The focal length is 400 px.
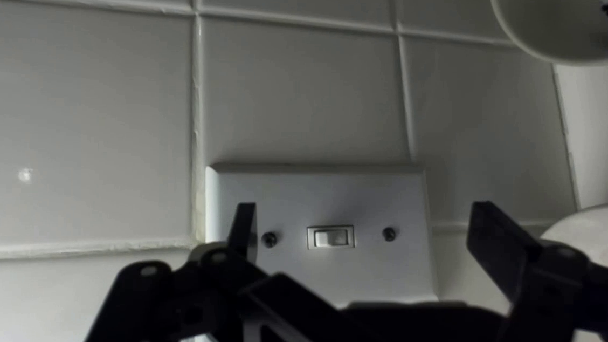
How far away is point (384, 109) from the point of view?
0.706 feet

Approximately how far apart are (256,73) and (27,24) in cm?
10.1

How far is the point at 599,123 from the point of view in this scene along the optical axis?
9.20 inches

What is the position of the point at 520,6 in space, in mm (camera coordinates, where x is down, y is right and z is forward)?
(-91, 120, 222)

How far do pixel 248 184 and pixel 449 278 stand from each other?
11.8 cm

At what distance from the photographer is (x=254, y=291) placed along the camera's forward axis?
0.304 ft

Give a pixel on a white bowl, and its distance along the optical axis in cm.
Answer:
[552,17], 21.8 cm

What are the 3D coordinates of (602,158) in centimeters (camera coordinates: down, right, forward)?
(-0.7, 17.1, 23.2)

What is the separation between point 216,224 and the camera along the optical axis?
172mm

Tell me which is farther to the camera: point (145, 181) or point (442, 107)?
point (442, 107)

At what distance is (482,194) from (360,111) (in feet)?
0.279

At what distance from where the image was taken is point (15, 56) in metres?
0.163

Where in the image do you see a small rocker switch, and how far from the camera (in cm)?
[331,237], 18.7 cm

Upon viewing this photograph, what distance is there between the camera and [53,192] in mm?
159

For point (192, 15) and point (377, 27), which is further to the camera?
point (377, 27)

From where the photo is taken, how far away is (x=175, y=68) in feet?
0.601

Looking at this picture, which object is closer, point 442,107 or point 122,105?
point 122,105

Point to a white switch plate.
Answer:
(288, 195)

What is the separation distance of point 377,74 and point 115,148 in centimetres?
13.8

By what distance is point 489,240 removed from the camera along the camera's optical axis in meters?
0.147
